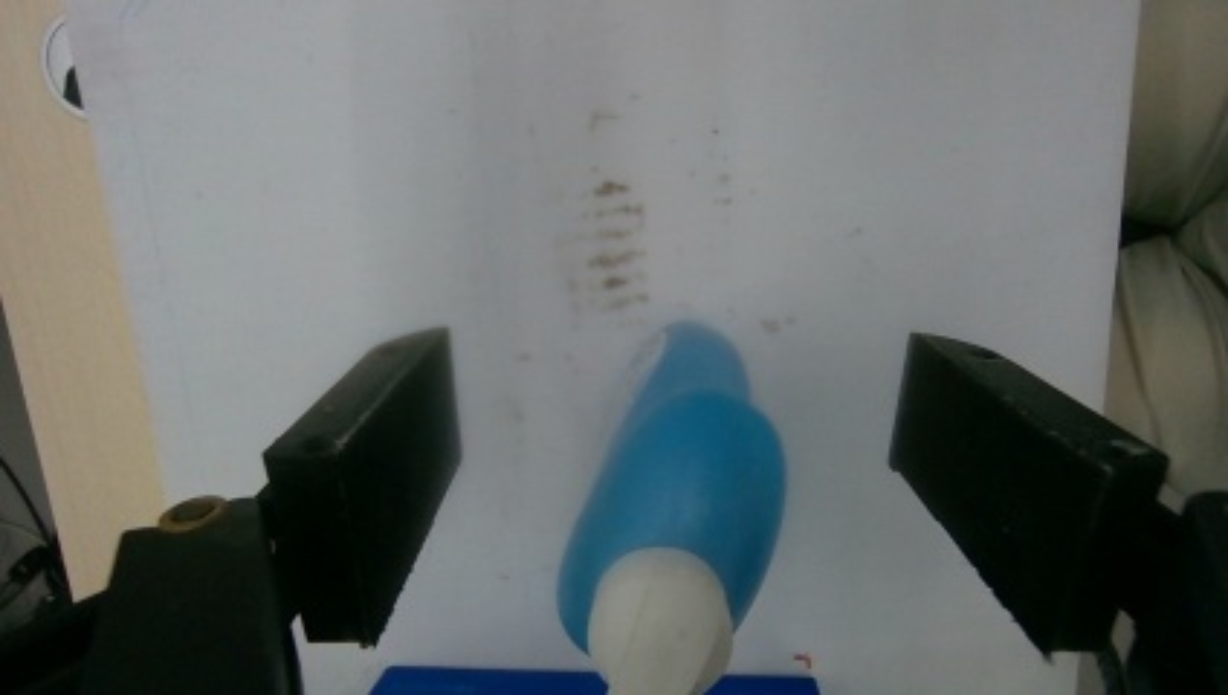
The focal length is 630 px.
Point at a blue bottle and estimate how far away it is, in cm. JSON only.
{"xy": [667, 557], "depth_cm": 14.5}
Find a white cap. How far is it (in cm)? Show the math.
Location: (658, 618)
Endpoints: (589, 621), (731, 621)
Size in the image = 731 − 589 = 142 px
Real size ≈ 3.2 cm
Depth = focal length × real size / size in the image = 630 × 3.2 / 142 = 14.2 cm
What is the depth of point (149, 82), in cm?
31.2
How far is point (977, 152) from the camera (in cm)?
28.8
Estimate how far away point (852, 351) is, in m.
0.309
